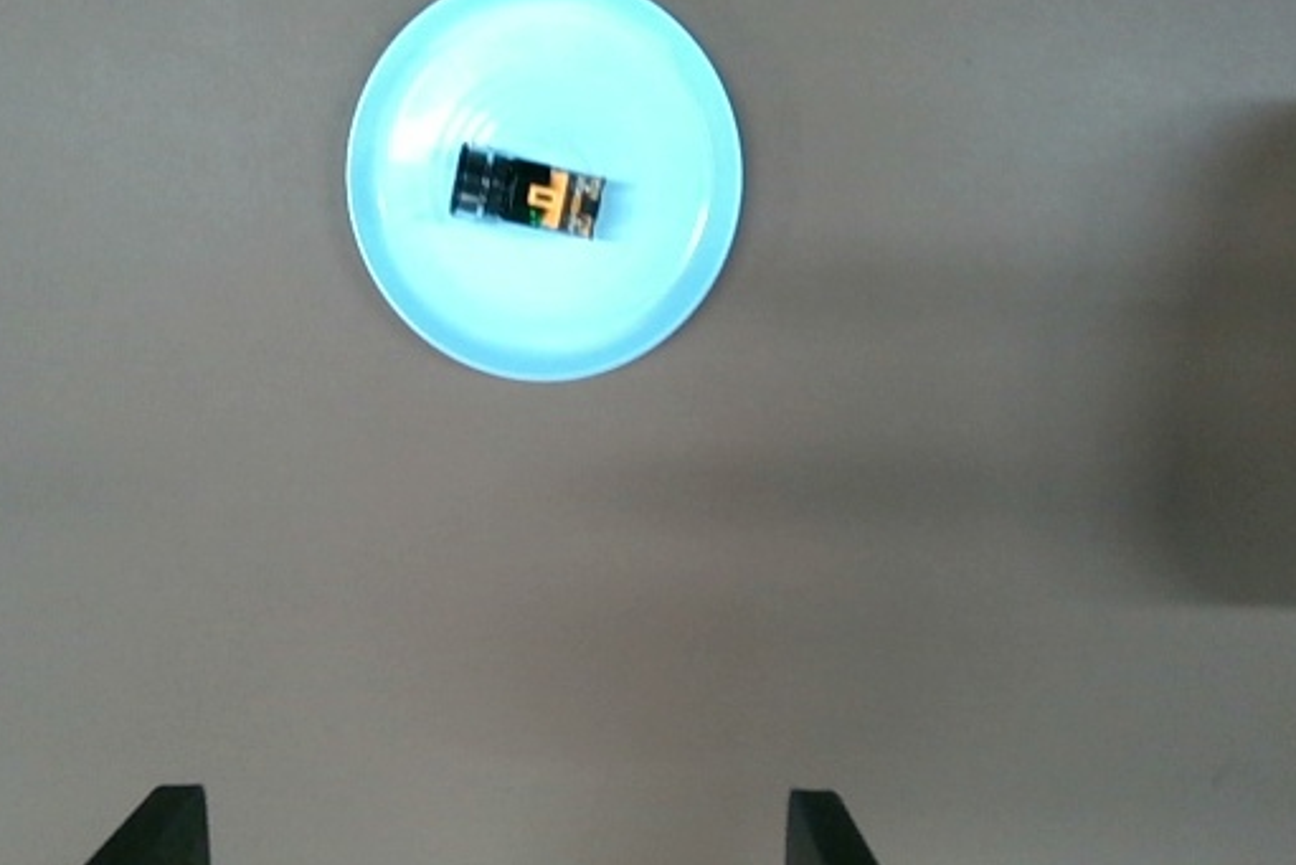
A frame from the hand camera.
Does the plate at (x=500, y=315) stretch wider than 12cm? Yes
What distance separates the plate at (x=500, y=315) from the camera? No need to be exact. 49cm
